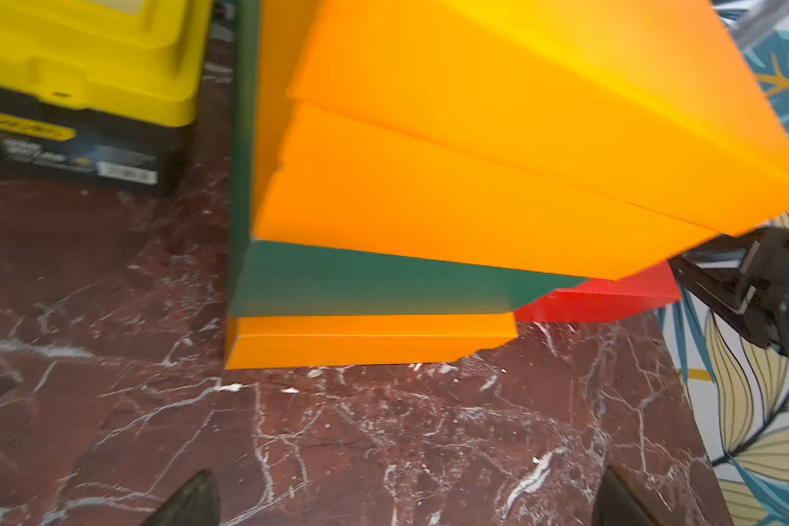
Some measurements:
Find the depth of the white barcode sticker at (121, 171). Answer in centimeters.

35.7

Sideways distance, fingertips to the white barcode sticker at (121, 171) (centimeters)?

24.8 left

